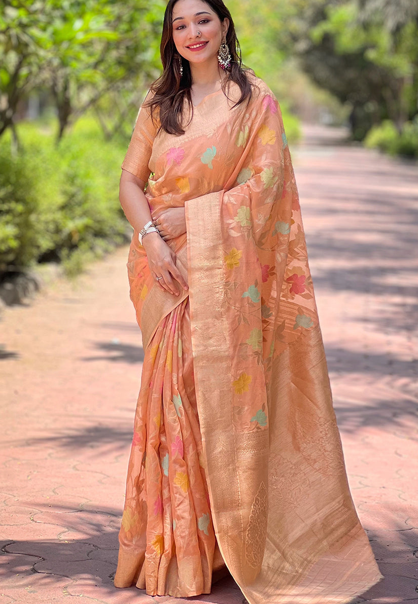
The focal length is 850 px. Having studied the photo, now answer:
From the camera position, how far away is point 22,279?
27.0 ft

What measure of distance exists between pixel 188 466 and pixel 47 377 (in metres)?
3.17

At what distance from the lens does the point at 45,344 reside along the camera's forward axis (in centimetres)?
658

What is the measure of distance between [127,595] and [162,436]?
0.54 m

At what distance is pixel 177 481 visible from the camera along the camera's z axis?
105 inches

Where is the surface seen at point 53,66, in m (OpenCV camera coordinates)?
(-1.79, -2.71, 9.74)

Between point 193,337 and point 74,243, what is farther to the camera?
point 74,243

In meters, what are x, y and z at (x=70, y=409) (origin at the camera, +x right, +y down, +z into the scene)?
(-0.83, 0.64, 5.05)

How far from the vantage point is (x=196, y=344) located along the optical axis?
264cm

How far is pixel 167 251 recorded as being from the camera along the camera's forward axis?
2.72 m

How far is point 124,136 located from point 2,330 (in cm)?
1053

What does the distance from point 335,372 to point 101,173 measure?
6.16 meters

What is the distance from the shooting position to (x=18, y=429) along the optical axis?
4619mm

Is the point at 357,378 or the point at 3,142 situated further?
the point at 3,142

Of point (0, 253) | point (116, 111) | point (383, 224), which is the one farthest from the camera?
point (116, 111)

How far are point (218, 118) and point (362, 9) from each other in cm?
2300

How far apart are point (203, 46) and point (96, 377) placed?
11.0 ft

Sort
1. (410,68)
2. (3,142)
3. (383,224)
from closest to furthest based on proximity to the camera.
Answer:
(3,142) → (383,224) → (410,68)

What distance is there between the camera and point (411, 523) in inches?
138

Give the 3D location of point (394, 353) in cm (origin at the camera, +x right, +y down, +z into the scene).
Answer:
(142, 39, 651)

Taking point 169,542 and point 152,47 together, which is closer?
point 169,542

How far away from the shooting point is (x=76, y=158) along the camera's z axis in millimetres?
10299

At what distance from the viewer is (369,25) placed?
88.2 ft
